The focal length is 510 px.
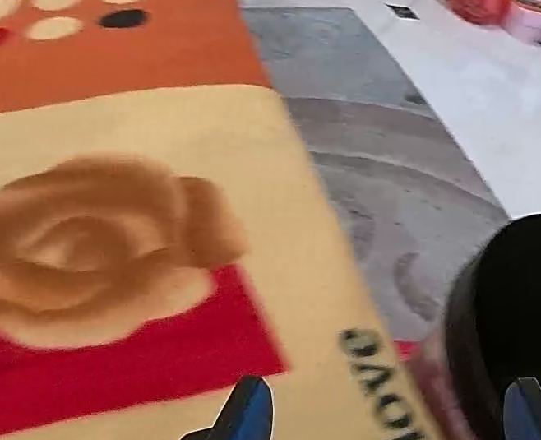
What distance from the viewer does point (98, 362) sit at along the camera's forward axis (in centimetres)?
18.7

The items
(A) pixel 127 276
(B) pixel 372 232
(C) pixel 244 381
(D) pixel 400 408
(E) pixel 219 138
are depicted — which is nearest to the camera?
(C) pixel 244 381

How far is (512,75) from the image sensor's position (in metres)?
1.404

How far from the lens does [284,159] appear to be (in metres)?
0.272

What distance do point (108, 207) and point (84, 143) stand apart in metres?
0.048

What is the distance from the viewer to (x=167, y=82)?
299mm

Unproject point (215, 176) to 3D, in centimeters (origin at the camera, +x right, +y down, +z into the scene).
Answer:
(-2.8, -2.2, 25.7)

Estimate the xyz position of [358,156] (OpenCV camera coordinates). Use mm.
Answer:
(175, -130, 1018)

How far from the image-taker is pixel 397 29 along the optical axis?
1423mm

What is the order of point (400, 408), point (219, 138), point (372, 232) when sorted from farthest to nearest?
point (372, 232) → point (219, 138) → point (400, 408)

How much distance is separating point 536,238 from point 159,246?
9.21 inches

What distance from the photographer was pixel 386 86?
1.202 m

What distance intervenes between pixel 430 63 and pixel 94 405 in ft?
4.455

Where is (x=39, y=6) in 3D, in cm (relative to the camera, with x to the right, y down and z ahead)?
(-18.8, -16.5, 34.2)

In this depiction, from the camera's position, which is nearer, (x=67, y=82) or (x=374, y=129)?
(x=67, y=82)

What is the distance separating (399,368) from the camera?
205 mm

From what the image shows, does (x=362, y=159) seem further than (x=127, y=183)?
Yes

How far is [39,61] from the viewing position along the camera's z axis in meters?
0.300

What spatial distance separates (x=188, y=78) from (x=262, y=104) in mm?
50

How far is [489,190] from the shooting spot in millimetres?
1024

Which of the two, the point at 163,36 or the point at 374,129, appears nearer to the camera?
the point at 163,36

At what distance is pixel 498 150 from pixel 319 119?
44.5 centimetres

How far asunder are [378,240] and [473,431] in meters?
0.672
